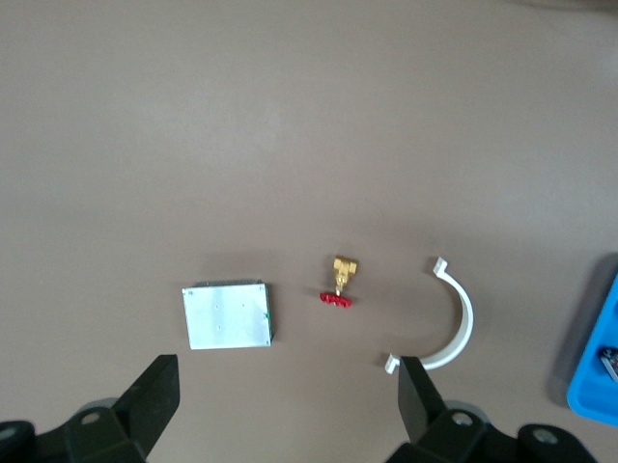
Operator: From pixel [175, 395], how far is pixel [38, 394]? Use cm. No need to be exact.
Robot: 70 centimetres
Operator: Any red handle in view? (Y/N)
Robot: Y
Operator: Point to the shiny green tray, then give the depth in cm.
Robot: No shiny green tray in view, so I can't say.
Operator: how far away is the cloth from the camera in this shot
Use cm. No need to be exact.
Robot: No cloth in view, so I can't say.
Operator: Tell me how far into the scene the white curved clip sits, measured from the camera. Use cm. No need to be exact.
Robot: 57 centimetres
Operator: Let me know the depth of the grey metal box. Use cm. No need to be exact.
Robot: 58 centimetres
